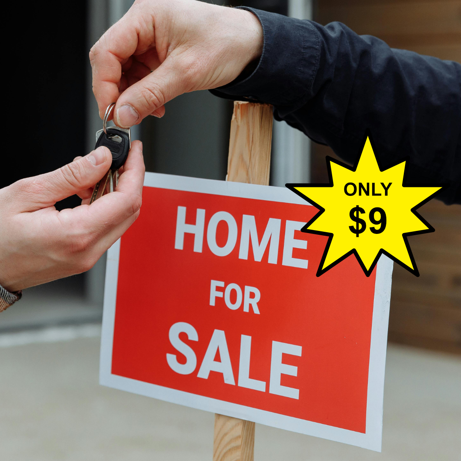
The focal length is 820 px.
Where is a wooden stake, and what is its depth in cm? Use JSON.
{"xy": [249, 143], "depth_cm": 79.1}
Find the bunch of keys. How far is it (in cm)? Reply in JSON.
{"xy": [117, 151], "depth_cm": 73.4}
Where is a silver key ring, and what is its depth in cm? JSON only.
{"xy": [107, 115], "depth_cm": 74.5}
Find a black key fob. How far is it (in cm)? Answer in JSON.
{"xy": [115, 144], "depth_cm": 73.7}
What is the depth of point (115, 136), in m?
0.740
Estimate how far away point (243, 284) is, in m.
0.778
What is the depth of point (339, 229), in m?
0.736
